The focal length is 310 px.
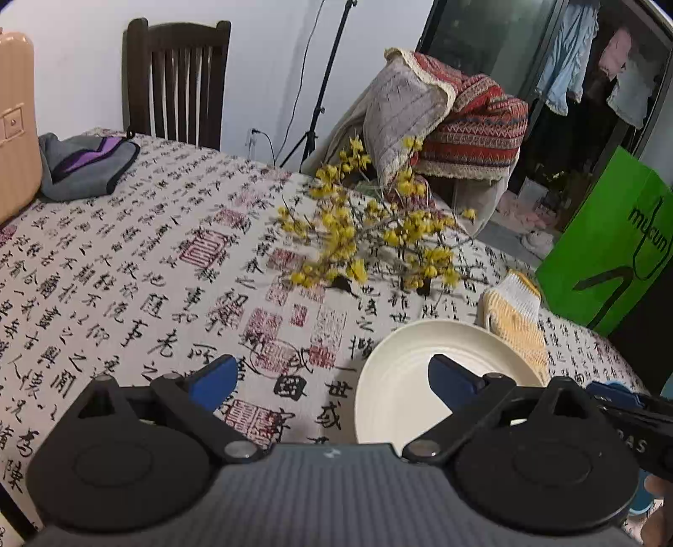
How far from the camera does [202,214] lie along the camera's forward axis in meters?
0.348

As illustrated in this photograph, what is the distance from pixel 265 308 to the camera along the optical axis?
276mm

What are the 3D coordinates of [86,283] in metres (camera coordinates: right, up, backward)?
(-0.234, -0.003, -0.230)

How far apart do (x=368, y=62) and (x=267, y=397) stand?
1601 mm

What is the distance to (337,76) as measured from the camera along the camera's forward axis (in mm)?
1309

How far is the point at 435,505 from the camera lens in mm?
42

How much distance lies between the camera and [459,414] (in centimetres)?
7.3

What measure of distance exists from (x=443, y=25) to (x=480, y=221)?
3.870ft

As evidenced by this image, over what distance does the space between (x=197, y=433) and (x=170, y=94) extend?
87.3 cm

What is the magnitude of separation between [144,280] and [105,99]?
0.551m

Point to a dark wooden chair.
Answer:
(177,80)

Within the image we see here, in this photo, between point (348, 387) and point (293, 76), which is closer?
point (348, 387)

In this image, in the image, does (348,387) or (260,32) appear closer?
(348,387)

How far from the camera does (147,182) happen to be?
365 mm

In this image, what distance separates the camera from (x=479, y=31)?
1.202 m

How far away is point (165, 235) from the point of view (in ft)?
1.002

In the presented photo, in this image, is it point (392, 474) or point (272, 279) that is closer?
point (392, 474)

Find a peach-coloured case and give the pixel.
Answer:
(15,122)

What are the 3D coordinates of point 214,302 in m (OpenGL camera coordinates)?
(-0.106, -0.020, -0.264)
